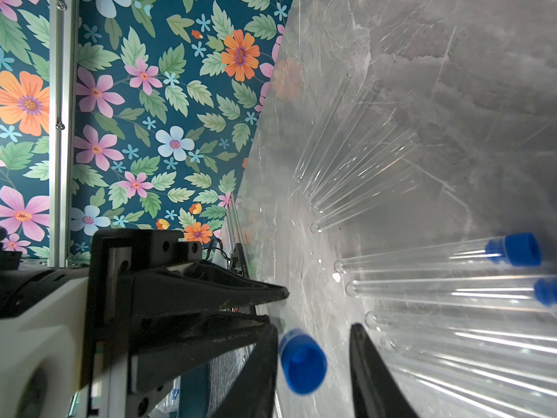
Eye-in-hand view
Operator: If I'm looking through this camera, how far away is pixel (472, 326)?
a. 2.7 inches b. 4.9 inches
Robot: b. 4.9 inches
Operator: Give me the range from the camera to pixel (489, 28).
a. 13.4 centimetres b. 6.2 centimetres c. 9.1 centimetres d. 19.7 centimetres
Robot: a. 13.4 centimetres
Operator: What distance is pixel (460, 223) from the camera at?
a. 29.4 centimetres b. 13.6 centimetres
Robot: b. 13.6 centimetres
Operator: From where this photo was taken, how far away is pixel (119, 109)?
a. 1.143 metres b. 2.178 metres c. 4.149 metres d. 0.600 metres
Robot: d. 0.600 metres
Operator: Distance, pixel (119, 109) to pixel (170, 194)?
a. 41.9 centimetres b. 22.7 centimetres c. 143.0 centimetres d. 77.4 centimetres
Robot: b. 22.7 centimetres
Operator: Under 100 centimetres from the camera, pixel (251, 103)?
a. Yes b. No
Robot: a. Yes
